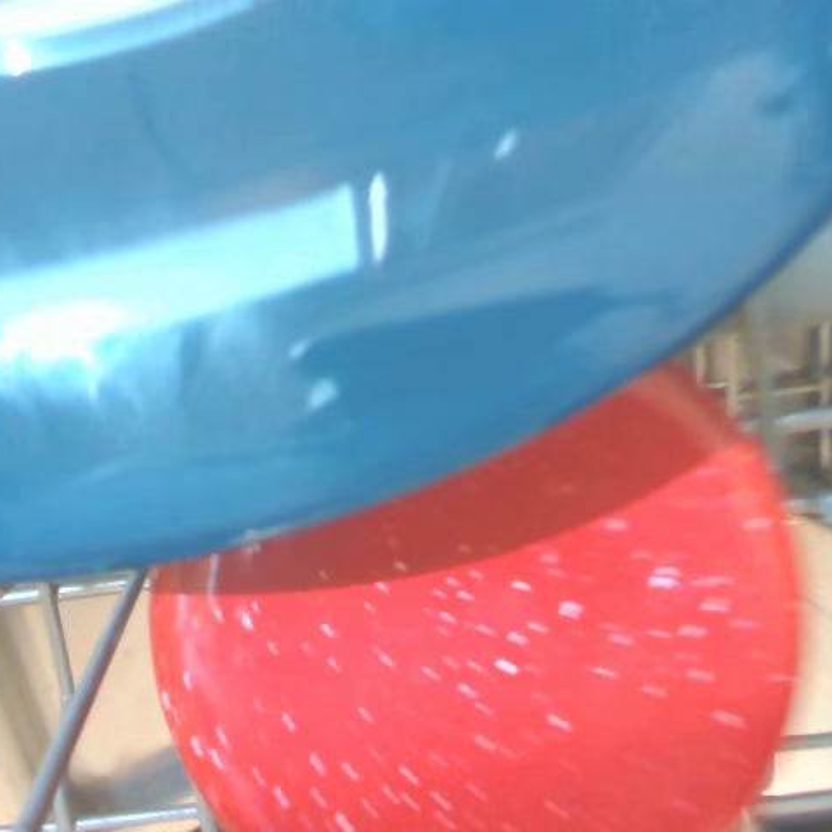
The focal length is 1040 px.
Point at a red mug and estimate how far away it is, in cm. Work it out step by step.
Pixel: (503, 678)
Endpoints: (203, 795), (796, 557)
Size in pixels = √((796 - 203)² + (795 - 557)²) = 639 px
Actual size ≈ 8.0 cm
Depth = focal length × actual size / size in pixels = 1040 × 8.0 / 639 = 13.0 cm
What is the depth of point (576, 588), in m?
0.128
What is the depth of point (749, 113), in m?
0.100
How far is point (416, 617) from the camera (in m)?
0.128
